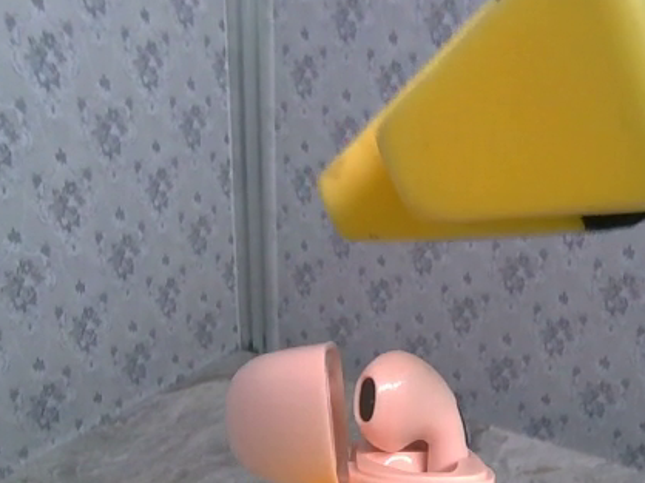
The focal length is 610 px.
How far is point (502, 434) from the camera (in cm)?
68.1
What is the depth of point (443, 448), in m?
0.082
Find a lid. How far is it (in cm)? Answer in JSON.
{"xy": [286, 406], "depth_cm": 7.9}
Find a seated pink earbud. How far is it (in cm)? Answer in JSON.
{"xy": [406, 406], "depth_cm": 8.1}
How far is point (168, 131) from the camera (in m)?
0.678
